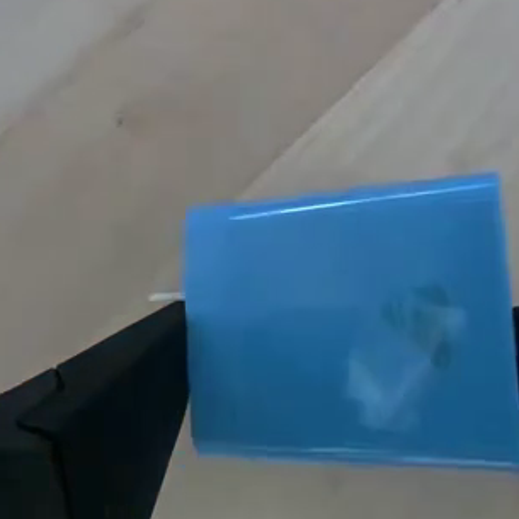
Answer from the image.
Is the blue block at column 353, row 368 small enough across to fit between gripper fingers set to 2 cm? Answer: No
what sideways direction should the blue block at column 353, row 368 move in to be centred in the image horizontally? Answer: left
